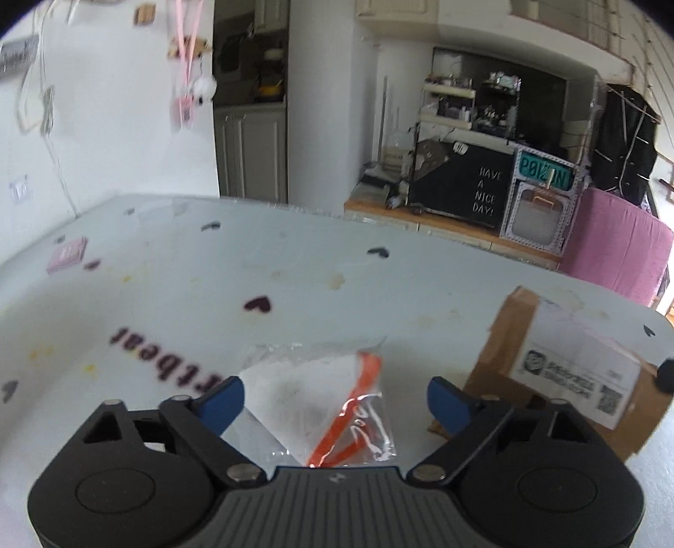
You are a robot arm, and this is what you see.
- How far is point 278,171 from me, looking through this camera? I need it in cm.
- 202.0 centimeters
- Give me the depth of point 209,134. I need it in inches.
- 33.1 inches
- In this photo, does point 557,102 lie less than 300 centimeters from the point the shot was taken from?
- Yes
